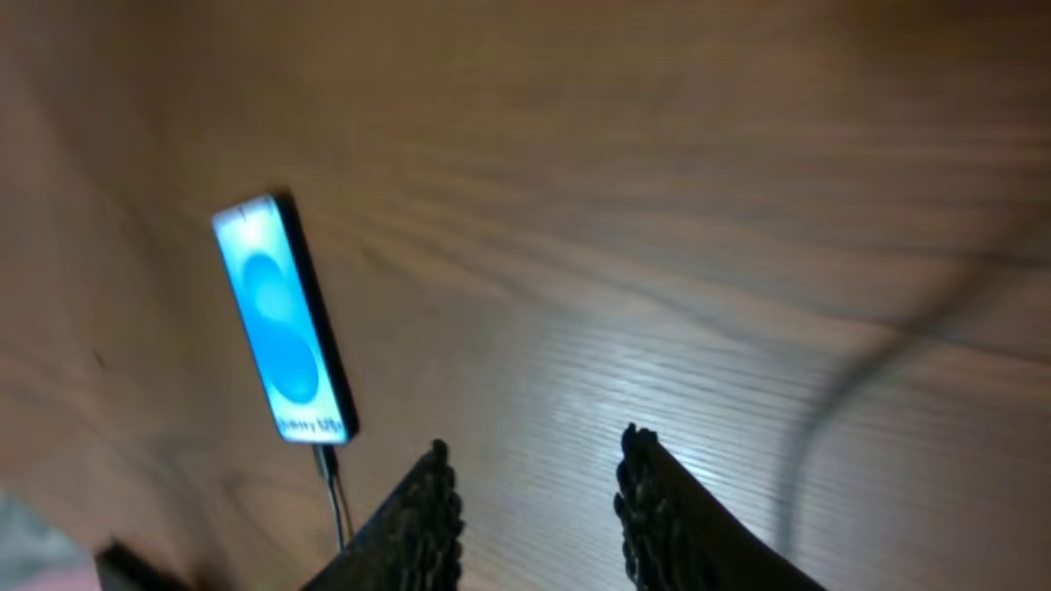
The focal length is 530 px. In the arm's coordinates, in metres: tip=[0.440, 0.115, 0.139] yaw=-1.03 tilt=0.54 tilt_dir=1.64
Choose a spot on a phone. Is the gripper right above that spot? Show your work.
Phone: at (257, 227)
Going straight down, the gripper lands at: (689, 316)
Offset right in the image ≈ -0.260 m
Offset up in the image ≈ 0.028 m
Image right, in the arm's axes = (cos(yaw), sin(yaw)) = (cos(-1.03), sin(-1.03)) = (0.515, -0.857)
Image up, in the arm's axes = (-sin(yaw), cos(yaw)) = (0.857, 0.515)
Move = offset right × image right + offset up × image up = -0.260 × (0.515, -0.857) + 0.028 × (0.857, 0.515) = (-0.110, 0.237) m
Goal = tip + move = (0.440, 0.115) + (-0.110, 0.237) = (0.330, 0.352) m
Length of the move = √((-0.110)² + 0.237²) = 0.261 m
Lined up (within 0.02 m)? 0.261 ≥ 0.02, so no
